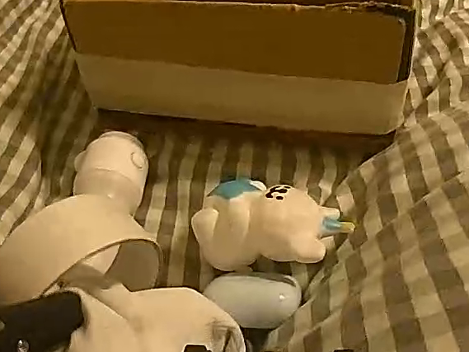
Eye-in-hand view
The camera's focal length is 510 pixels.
On the horizontal interval spanning the centers of the tape roll at (84, 230) and the plush toy at (244, 222), which end, left or right, is the plush toy at (244, 222) at?

right

Suppose this photo were printed on window glass so it reads correctly from indoors. Seen from indoors, is the tape roll at (84, 230) to the right or left of the plush toy at (244, 222)?

left

